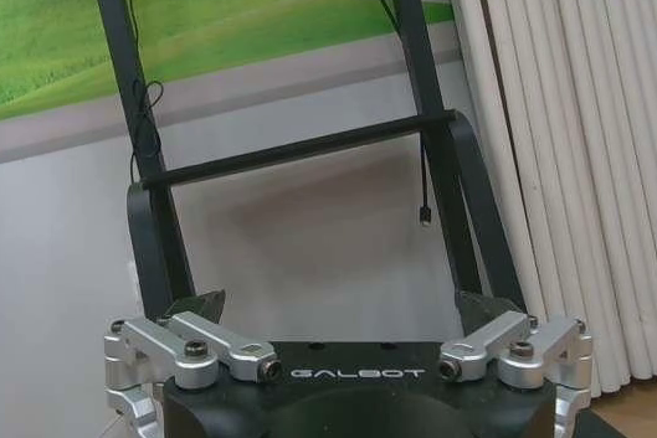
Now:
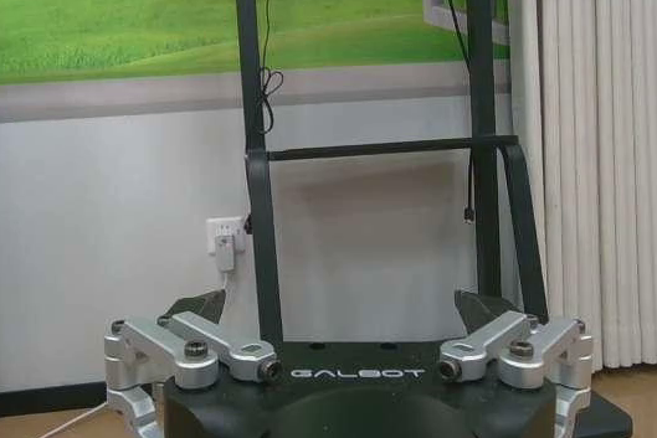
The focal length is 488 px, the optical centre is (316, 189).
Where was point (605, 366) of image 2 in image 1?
[634, 378]
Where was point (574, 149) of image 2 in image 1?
[546, 113]
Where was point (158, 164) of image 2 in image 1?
[63, 208]
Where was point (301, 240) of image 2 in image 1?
[240, 271]
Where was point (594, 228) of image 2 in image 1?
[589, 208]
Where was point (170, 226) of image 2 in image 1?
[88, 277]
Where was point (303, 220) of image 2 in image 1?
[239, 247]
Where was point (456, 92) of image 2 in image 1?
[397, 69]
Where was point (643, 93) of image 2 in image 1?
[624, 30]
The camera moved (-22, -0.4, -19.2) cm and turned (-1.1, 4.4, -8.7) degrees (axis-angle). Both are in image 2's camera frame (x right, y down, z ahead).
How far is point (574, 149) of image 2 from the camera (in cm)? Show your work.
Same point in image 1: (546, 113)
Lens distortion: small
With the camera's turn undone = (546, 113) rotated by (1.1, -4.4, 8.7) degrees = (511, 138)
Shift in x = 511 − 574 = -63 px
Pixels from centre = 511 − 316 = 195 px
Depth = (focal length × move right − pixels from centre × move ahead) / shift = (488 × (-22) − 195 × (-19.2)) / (-63) = (-10736 − (-3744)) / (-63) = -6992 / (-63) = 111.0 cm
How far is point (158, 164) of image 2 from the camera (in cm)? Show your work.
Same point in image 1: (63, 208)
Lens distortion: small
With the camera's turn undone = (63, 208) rotated by (1.1, -4.4, 8.7) degrees = (14, 156)
Shift in x = 14 − 158 = -144 px
Pixels from centre = 14 − 316 = -302 px
Depth = (focal length × move right − pixels from centre × move ahead) / shift = (488 × (-22) − (-302) × (-19.2)) / (-144) = (-10736 − 5798.4) / (-144) = -16534.4 / (-144) = 114.8 cm
